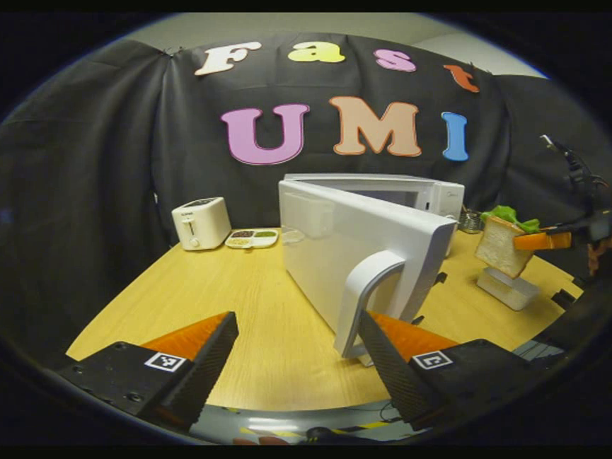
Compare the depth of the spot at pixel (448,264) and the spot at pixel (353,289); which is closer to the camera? The spot at pixel (353,289)
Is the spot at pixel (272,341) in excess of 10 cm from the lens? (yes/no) Yes
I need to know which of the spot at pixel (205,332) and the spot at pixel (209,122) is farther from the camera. The spot at pixel (209,122)
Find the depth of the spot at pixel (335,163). 74.6 cm
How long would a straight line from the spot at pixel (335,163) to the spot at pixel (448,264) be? 51.0 cm
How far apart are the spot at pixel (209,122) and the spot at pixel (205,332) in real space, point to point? 79.5 cm
